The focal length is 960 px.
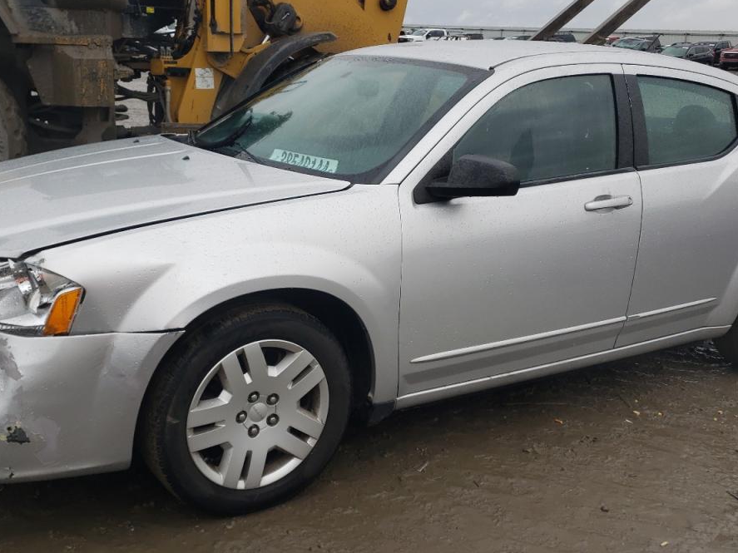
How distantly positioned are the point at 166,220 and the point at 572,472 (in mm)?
1851

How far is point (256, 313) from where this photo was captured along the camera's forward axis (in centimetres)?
310

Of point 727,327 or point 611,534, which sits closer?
point 611,534

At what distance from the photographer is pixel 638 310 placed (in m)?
4.15

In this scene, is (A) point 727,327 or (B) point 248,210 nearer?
(B) point 248,210

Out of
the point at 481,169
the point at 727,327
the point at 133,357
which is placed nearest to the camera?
the point at 133,357

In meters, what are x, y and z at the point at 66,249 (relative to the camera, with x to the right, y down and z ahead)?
(-0.91, -0.08, 2.86)

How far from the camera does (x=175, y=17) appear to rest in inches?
325

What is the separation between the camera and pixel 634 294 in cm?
410

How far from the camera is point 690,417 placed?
4357mm

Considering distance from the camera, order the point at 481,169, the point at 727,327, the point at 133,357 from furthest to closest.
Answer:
1. the point at 727,327
2. the point at 481,169
3. the point at 133,357

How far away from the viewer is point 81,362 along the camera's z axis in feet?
9.28

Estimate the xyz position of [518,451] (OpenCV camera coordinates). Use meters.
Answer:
(0.61, 0.71, 3.90)

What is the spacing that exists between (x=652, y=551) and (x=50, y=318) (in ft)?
6.80

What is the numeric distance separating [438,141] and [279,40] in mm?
5263

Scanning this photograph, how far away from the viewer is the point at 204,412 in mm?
3051

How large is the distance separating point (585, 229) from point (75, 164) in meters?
2.07

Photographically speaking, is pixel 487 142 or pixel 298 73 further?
pixel 298 73

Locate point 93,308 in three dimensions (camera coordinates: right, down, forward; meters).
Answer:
(-0.82, 0.09, 2.84)

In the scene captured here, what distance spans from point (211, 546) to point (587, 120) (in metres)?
2.31

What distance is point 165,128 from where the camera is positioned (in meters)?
8.12

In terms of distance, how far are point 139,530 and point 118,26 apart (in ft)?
17.3

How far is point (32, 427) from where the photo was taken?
281 centimetres
